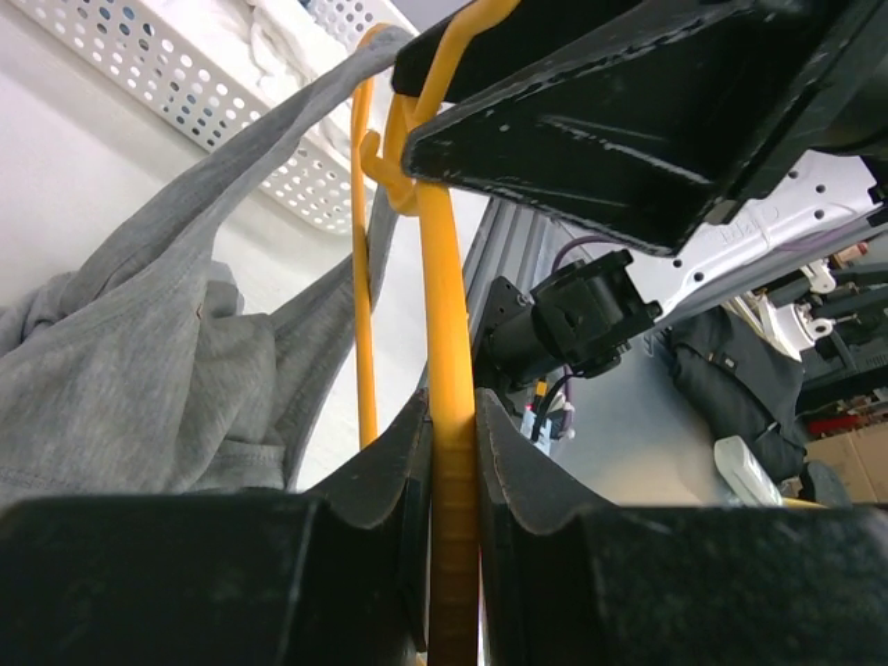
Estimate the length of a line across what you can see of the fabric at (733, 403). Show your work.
Physical size ≈ 15.9 cm
Edges: (711, 433), (773, 350)
Size in pixels = √((773 − 711)² + (433 − 350)²) = 104 px
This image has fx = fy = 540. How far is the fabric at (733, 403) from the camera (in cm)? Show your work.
Distance = focal length × physical size / size in pixels = 540 × 15.9 / 104 = 82.6 cm
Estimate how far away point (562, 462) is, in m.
0.53
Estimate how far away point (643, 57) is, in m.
0.12
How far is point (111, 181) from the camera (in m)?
0.33
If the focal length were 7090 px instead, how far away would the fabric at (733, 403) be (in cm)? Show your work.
Distance = focal length × physical size / size in pixels = 7090 × 15.9 / 104 = 1084.0 cm
